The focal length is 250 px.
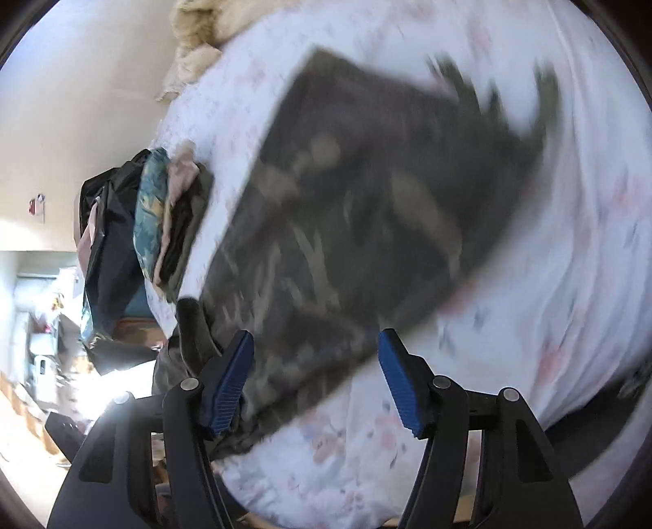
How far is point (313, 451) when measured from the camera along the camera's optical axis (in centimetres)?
23.0

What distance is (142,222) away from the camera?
0.478 m

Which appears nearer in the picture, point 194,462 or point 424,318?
point 194,462

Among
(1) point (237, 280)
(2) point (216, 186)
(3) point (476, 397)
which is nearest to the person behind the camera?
(3) point (476, 397)

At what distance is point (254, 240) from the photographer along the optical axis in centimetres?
31.4

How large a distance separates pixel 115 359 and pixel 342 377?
1.061 metres

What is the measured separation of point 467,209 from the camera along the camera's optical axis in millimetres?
142

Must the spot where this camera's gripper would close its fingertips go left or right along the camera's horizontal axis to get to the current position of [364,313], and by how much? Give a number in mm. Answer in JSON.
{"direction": "right", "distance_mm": 38}

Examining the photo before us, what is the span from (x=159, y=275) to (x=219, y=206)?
0.929 ft

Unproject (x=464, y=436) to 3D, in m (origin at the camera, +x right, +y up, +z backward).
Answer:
(0.040, -0.045, -0.047)

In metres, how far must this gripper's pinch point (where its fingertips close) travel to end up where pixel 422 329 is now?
0.080

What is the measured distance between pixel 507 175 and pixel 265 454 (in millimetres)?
430

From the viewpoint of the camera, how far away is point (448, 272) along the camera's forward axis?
15.1 centimetres

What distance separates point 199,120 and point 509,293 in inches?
29.99

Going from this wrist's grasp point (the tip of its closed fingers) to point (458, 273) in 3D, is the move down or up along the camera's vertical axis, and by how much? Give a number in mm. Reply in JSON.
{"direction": "up", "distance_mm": 35}

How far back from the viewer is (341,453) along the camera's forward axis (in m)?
0.203

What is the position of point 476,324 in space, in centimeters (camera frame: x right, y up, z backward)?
(10.4, -3.5, -13.6)

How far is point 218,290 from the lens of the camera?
0.364 m

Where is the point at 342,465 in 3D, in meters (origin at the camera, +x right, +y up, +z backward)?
(0.028, -0.201, -0.199)

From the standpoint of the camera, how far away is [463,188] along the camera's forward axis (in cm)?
14.2

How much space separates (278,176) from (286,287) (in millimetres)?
131

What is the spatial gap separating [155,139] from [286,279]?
1.518 m

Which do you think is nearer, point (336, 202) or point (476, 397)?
point (476, 397)

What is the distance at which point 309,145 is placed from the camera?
24.8cm

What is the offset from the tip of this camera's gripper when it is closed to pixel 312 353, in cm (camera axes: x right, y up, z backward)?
(-0.5, -4.5, -10.7)

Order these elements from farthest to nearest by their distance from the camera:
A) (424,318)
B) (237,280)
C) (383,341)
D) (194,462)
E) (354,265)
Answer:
(237,280), (354,265), (424,318), (383,341), (194,462)

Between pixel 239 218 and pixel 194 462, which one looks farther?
pixel 239 218
